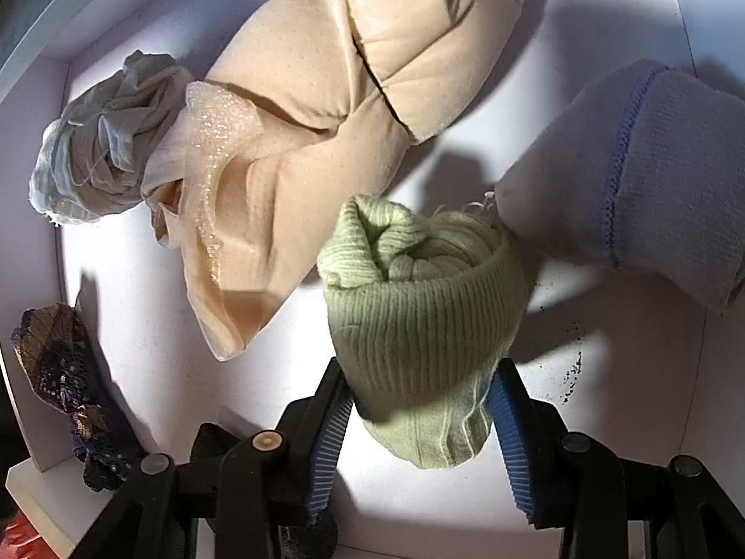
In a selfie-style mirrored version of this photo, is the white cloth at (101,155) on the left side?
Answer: No.
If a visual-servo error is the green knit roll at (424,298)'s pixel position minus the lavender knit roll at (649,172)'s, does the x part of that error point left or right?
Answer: Left.
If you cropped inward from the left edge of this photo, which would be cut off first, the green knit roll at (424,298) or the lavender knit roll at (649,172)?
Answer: The green knit roll.
